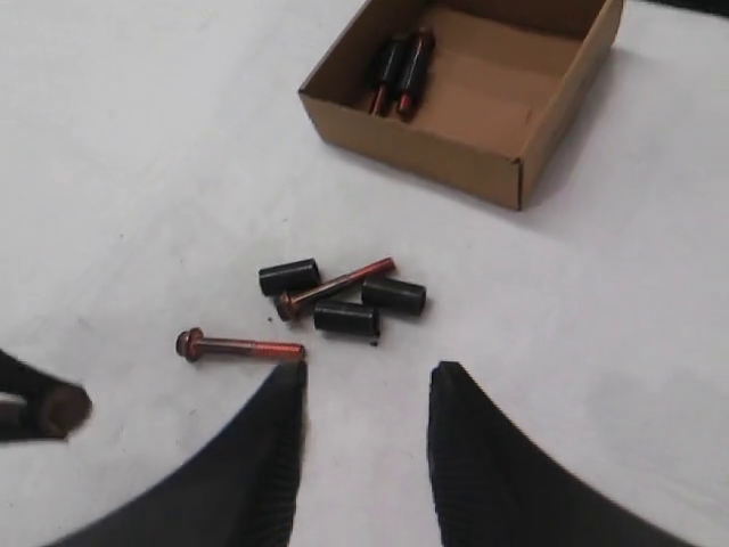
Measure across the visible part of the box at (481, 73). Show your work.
Real size: about 15.4 cm
Edges: (347, 25), (576, 108)
Size in pixels = sqrt((576 - 347)^2 + (108 - 25)^2) = 244 px
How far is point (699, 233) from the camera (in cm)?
30.3
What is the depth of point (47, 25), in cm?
51.8
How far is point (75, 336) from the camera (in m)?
0.353
